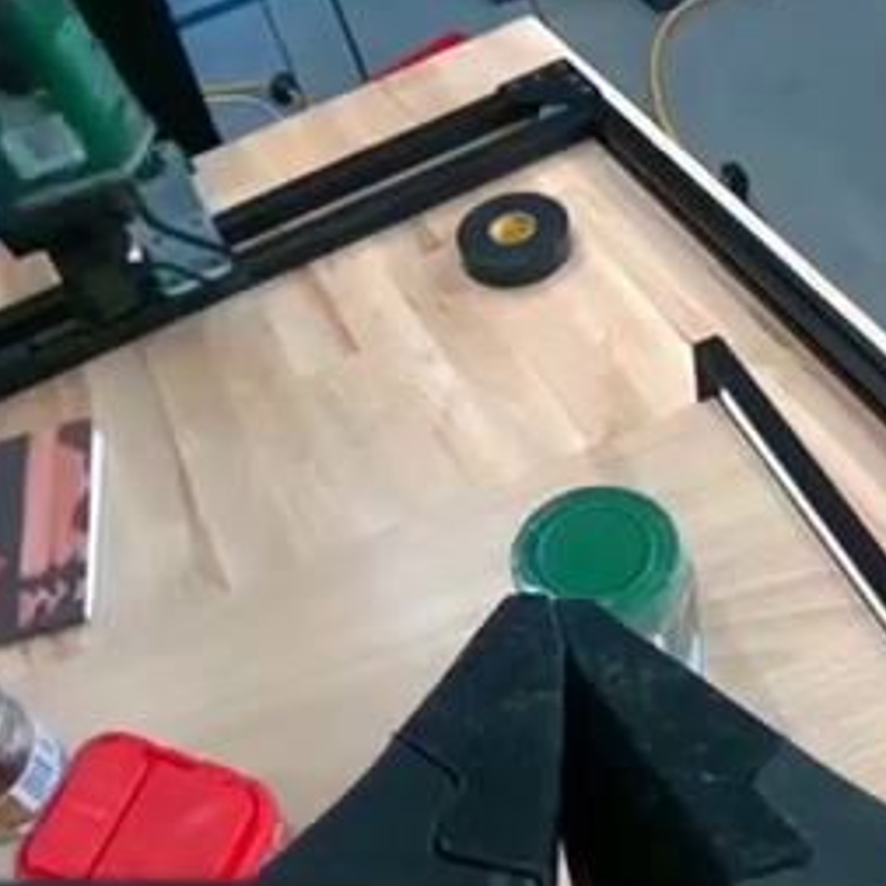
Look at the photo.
**Estimate the camera's range to the black tape roll at (516,239).**
0.761 m.

**What is the distance between the camera and the green-lidded jar at (593,548)?**
0.298 m.

**the black tape roll at (516,239) how wide**
0.074 m.

